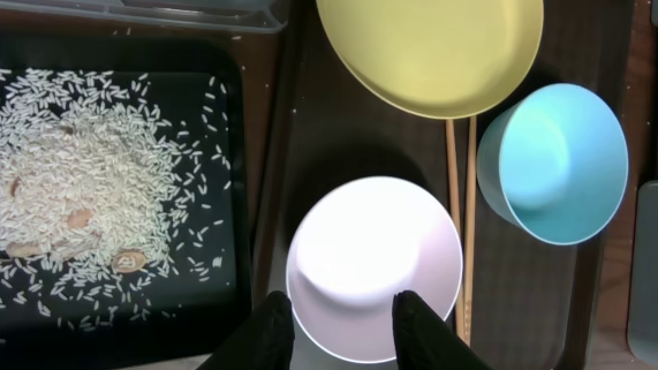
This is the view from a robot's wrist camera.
Prompt: Distance from camera to the spot at (65, 269): does it exceed 10cm? Answer in JSON.
Response: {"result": true}

Prompt: What's the distance from my viewpoint to the spot at (37, 152)? [centimetres] No need to be exact. Answer in JSON.
Response: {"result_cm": 23}

Prompt: What's the length of the vector from the spot at (350, 131) to the spot at (343, 364)? [centimetres] No need to be exact. Answer in JSON.
Response: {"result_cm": 18}

